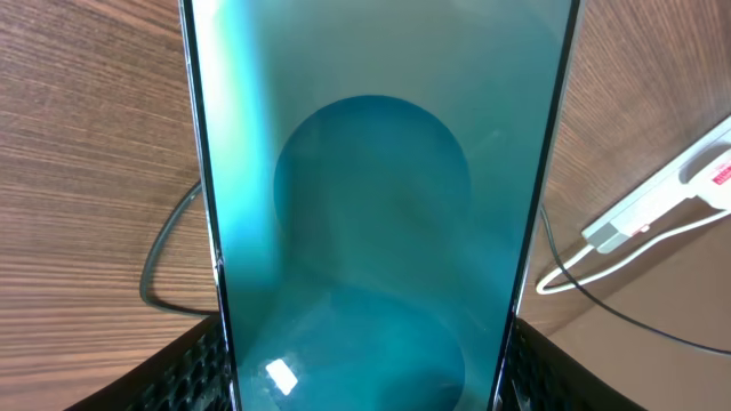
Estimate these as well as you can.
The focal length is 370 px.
which one is more distant the point at x=165, y=274 or the point at x=157, y=196
Tell me briefly.

The point at x=165, y=274.

is the point at x=311, y=127 more distant from the lens than the point at x=157, y=297

No

From the camera, how far is the point at x=533, y=250? Tell me briefly.

Estimated at 394 mm.

Is the distance from the camera to the point at x=27, y=297 greater than the distance to the point at x=712, y=288?

No

How far is the point at x=165, y=274 located from the point at x=311, y=127? Tell me briefly.

Best guess: 180 mm.

